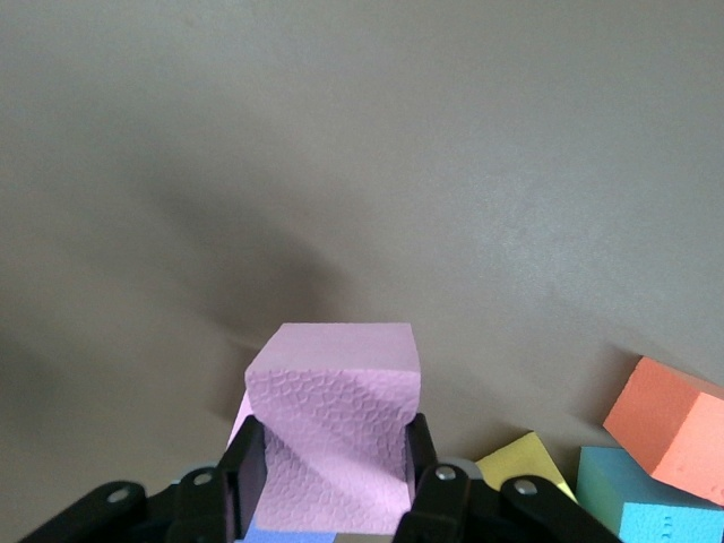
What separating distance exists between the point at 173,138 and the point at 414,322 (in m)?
0.208

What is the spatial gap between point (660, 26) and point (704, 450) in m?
0.253

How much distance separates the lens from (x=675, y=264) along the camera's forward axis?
0.952 ft

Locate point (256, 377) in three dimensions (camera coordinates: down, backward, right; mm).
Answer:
(34, -142, -35)

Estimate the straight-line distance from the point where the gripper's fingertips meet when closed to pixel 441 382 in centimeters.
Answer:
16.6

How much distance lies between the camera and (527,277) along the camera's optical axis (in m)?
0.298

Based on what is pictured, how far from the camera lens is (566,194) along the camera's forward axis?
0.287m

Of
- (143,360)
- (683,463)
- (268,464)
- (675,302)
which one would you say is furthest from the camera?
(143,360)

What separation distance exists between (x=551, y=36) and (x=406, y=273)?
174mm

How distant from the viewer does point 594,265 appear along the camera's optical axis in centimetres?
29.4

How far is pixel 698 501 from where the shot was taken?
262mm

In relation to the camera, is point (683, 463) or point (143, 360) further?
point (143, 360)

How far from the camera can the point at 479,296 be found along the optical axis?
11.90 inches

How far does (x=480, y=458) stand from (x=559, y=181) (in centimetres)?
20.6

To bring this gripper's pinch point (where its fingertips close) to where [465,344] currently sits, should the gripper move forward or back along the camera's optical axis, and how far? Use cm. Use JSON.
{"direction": "forward", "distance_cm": 14.5}

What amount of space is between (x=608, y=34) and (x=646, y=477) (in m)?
0.283

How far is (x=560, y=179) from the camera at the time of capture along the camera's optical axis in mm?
285

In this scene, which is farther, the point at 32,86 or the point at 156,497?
the point at 32,86

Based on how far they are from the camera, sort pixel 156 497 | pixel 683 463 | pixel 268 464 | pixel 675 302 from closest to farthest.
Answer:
1. pixel 156 497
2. pixel 268 464
3. pixel 683 463
4. pixel 675 302

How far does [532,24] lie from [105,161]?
0.296 m

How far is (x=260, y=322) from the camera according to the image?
0.315 metres

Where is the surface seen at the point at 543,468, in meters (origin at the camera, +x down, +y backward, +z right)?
(0.126, -0.279, 0.115)

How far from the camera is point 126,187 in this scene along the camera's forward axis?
0.998ft

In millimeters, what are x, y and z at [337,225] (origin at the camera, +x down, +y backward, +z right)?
(-33, -300, -18)

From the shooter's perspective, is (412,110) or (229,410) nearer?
(412,110)

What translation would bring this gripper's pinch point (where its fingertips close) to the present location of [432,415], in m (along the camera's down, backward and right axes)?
(0.045, -0.156, 0.061)

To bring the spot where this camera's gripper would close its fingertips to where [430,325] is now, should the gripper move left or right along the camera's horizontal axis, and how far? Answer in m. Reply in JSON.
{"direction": "right", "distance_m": 0.057}
